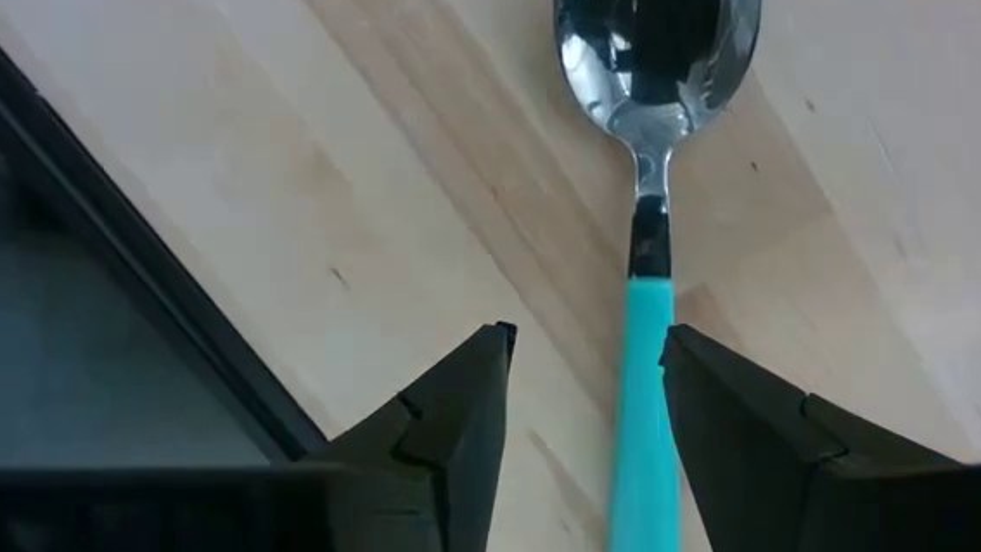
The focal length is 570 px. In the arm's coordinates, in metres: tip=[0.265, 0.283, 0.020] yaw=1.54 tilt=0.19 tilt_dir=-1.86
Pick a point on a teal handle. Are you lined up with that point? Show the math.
Teal handle: pixel (646, 383)
Spot straight below the gripper: (607, 303)
Error right in the image ≈ 0.010 m
Error up in the image ≈ -0.015 m
Image right, in the arm's axes = (cos(yaw), sin(yaw)) = (cos(1.54), sin(1.54)) = (0.031, 1.000)
Image up, in the arm's axes = (-sin(yaw), cos(yaw)) = (-1.000, 0.031)
Move = error right × image right + error up × image up = 0.010 × (0.031, 1.000) + (-0.015) × (-1.000, 0.031) = (0.015, 0.010) m
Goal = tip + move = (0.265, 0.283) + (0.015, 0.010) = (0.280, 0.293) m
Distance to move = √(0.015² + 0.010²) = 0.018 m
Lined up (within 0.02 m)? 0.018 < 0.02, so yes
